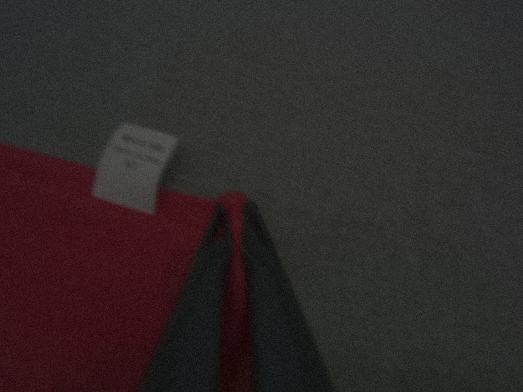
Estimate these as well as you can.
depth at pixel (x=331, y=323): 3.5 inches
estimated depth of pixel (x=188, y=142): 4.3 inches
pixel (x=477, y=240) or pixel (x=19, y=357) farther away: pixel (x=477, y=240)
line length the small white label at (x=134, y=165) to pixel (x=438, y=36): 6.8 inches
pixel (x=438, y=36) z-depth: 5.9 inches
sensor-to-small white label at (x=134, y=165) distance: 3.6 inches
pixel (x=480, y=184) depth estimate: 4.5 inches
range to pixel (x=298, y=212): 4.0 inches
